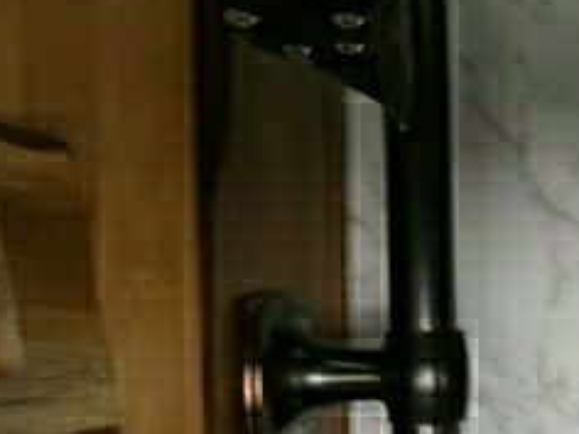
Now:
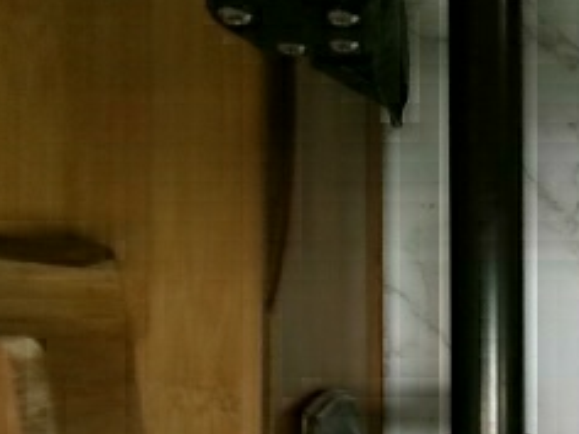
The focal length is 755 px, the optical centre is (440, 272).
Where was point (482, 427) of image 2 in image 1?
[415, 319]
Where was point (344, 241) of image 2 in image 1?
[298, 163]
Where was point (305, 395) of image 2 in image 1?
[253, 292]
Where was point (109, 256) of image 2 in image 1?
[62, 147]
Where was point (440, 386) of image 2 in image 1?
hidden
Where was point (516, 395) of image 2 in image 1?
[449, 288]
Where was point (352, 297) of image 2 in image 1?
[307, 218]
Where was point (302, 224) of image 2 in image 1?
[247, 130]
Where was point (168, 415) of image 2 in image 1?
[118, 290]
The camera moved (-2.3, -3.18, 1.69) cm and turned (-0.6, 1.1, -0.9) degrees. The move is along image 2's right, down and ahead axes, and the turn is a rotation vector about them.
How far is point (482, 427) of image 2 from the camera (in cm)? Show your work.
Match in image 1: (415, 319)
Lens distortion: small
Corrected for the turn = (415, 319) rotated by (0.6, -1.1, 0.9) degrees = (400, 311)
Parallax in y = 311 - 427 = -116 px
Pixels from centre = 311 - 272 = 39 px
Depth = (focal length * move down - pixels from centre * move ahead) / parallax = (755 * (-3.18) - 39 * 1.69) / (-116) = (-2400.9 - 65.91) / (-116) = -2466.81 / (-116) = 21.3 cm
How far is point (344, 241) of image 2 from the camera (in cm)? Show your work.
Match in image 1: (298, 163)
Lens distortion: small
Corrected for the turn = (298, 163) rotated by (0.6, -1.1, 0.9) degrees = (285, 152)
Parallax in y = 152 - 241 = -89 px
Pixels from centre = 152 - 272 = -120 px
Depth = (focal length * move down - pixels from centre * move ahead) / parallax = (755 * (-3.18) - (-120) * 1.69) / (-89) = (-2400.9 - (-202.8)) / (-89) = -2198.1 / (-89) = 24.7 cm
